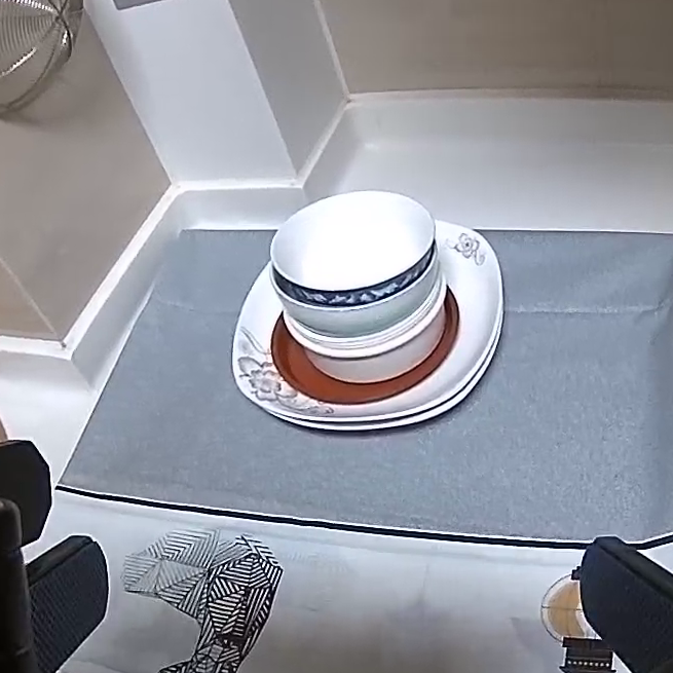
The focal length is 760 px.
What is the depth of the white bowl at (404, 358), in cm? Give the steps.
Physical size ≈ 9.2 cm
Edge pixels: (320, 371), (442, 336)
Size in pixels = √((442 - 320)² + (371 - 336)²) = 127 px
Depth = focal length · physical size / size in pixels = 760 · 9.2 / 127 = 55.1 cm
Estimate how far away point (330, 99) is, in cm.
75.1
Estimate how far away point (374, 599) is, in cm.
46.9
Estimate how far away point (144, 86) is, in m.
0.662
